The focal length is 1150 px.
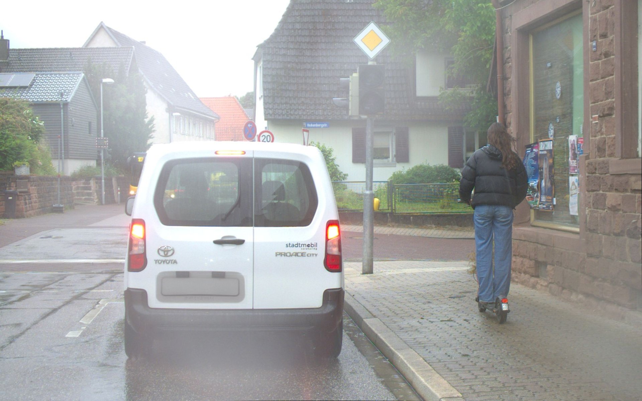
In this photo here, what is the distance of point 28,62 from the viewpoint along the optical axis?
7186 cm

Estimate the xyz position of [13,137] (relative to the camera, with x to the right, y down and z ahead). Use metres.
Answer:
(-11.50, -2.21, 43.15)

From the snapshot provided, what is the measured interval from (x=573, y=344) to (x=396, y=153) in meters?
32.6

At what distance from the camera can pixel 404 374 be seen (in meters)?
9.01

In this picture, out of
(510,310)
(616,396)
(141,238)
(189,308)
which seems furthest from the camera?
(510,310)

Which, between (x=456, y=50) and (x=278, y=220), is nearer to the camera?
(x=278, y=220)

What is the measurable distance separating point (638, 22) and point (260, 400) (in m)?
4.88

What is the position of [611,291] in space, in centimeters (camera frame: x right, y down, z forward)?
(277, 90, 1088)

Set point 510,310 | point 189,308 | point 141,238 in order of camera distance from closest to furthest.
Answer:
point 189,308 < point 141,238 < point 510,310

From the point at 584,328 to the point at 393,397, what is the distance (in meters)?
2.91

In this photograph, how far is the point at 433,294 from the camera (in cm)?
1378

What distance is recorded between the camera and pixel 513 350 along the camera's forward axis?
9.22 m

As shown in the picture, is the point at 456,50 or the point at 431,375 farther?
the point at 456,50

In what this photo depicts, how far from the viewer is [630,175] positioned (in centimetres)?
1035

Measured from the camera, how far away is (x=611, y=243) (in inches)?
427

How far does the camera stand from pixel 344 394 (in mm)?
8421

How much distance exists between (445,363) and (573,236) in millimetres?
4183

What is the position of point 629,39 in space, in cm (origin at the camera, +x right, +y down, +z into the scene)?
(285, -142, 1049)

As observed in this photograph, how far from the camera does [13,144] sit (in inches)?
1677

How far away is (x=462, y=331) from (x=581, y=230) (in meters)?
2.87

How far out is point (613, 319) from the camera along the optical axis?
1061 cm

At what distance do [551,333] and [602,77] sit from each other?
8.90 feet

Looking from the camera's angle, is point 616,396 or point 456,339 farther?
point 456,339
